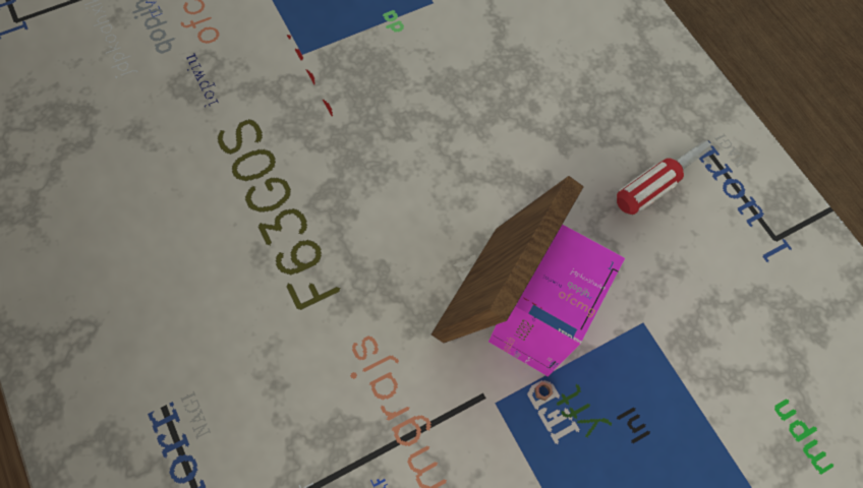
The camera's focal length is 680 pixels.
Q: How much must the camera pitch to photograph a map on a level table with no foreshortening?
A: ~22°
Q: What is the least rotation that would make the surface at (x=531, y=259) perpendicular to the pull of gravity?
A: ~15°
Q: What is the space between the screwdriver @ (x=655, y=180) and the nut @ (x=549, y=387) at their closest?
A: ~5.0in
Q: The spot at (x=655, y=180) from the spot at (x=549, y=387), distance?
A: ~6.1in
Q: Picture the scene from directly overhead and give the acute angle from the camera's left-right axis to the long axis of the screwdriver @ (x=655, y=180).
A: ~37°
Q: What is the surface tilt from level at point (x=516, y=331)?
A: ~90°
